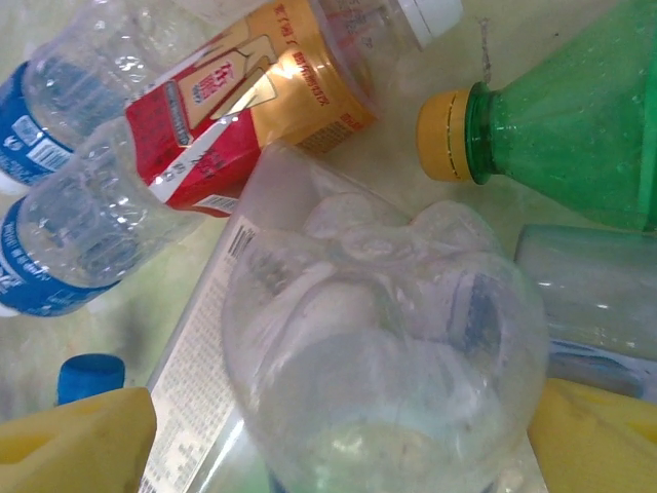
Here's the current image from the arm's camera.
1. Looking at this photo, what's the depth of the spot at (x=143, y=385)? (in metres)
0.238 metres, roughly.
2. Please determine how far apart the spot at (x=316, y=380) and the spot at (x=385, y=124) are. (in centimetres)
roughly 12.4 centimetres
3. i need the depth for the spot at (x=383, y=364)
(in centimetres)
Its depth is about 7.5 centimetres.
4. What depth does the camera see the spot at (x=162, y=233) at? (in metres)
I'd say 0.179 metres.
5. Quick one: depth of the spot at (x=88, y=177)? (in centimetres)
Roughly 17.1 centimetres.
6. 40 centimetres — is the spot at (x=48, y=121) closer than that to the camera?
Yep.
